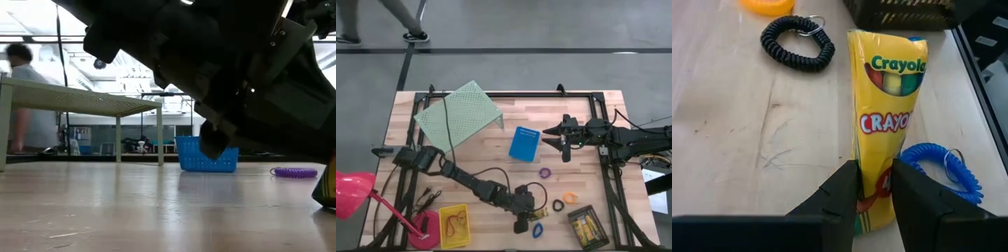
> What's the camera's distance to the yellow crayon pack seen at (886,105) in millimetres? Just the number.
85
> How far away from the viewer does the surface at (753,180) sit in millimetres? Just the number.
116
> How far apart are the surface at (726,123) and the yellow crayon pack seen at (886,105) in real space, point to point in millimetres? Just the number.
90
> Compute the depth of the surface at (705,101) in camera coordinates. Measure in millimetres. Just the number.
129
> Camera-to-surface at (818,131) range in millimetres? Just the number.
141
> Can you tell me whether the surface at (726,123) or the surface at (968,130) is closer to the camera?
surface at (726,123)
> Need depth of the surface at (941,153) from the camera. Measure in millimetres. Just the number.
150
